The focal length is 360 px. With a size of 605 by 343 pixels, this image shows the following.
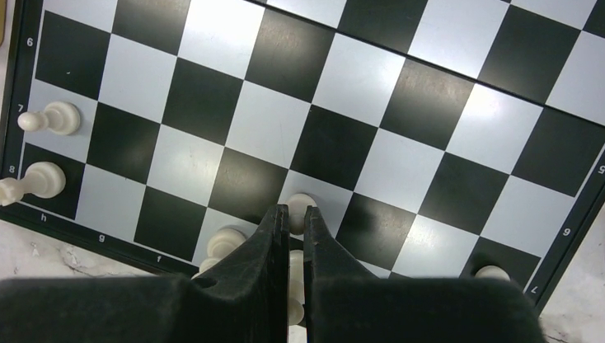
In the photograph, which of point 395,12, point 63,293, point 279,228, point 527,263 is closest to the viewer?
point 63,293

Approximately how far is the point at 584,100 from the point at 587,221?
0.183 feet

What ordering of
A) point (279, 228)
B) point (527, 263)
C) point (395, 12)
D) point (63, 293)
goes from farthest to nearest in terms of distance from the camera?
1. point (527, 263)
2. point (395, 12)
3. point (279, 228)
4. point (63, 293)

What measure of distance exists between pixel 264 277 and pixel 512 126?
131 millimetres

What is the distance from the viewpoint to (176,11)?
15.4 centimetres

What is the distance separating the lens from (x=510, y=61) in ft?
0.48

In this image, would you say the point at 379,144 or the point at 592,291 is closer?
the point at 379,144

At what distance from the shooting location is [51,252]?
0.683 ft

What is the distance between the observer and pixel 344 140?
0.526 ft

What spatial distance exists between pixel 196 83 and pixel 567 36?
0.518ft

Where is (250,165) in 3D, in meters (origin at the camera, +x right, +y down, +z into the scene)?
(-0.024, -0.003, 0.167)

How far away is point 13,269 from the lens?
0.699 ft

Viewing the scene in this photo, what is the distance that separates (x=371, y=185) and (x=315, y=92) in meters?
0.05

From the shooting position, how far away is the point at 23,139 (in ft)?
0.57

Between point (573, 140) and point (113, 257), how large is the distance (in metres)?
0.23

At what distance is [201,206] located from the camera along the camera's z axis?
0.572 feet

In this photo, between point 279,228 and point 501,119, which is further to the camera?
point 501,119

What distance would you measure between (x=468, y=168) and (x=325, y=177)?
0.210 feet

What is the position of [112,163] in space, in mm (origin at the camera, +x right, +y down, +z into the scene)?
(-91, -4, 174)

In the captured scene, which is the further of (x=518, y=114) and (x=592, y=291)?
(x=592, y=291)

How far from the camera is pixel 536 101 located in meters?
0.15

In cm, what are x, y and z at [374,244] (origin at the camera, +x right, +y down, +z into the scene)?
(3.5, 3.5, 17.1)

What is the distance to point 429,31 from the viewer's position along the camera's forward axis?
14.7 cm
